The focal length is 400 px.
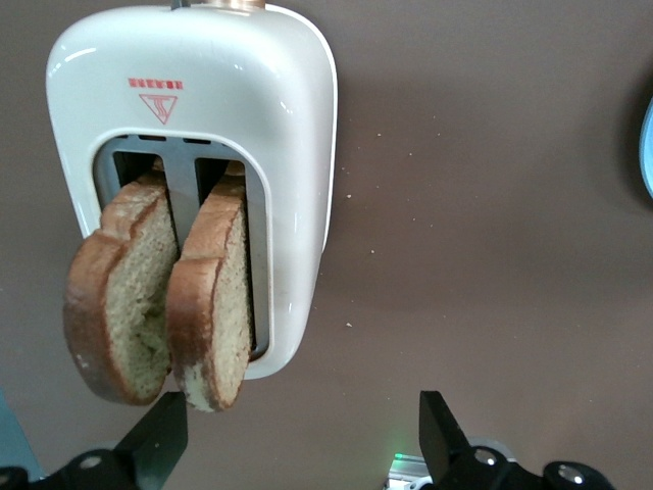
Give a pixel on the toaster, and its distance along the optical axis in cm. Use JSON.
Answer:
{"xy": [203, 93], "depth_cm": 17.2}

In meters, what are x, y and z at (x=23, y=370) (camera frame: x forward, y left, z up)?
(0.541, 0.422, -0.166)

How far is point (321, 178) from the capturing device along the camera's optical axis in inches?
9.87

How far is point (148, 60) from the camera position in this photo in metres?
0.166

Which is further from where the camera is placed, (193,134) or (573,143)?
(573,143)

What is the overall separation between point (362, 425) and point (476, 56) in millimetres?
469

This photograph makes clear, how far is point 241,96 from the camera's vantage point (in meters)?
0.172

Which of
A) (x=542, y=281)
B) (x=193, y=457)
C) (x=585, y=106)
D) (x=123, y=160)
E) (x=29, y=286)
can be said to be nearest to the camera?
(x=123, y=160)

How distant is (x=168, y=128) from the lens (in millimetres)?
181

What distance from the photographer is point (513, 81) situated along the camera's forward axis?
0.308 meters

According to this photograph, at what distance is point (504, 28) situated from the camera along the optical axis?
0.950ft

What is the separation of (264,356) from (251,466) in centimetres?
47.0

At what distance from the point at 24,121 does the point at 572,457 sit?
765 mm

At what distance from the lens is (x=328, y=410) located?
1.766ft

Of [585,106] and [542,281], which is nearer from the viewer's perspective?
[585,106]

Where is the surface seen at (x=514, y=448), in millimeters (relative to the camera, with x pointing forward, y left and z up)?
(550, -260, -280)

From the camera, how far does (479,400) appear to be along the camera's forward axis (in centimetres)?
50.4

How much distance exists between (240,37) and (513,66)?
22.9cm
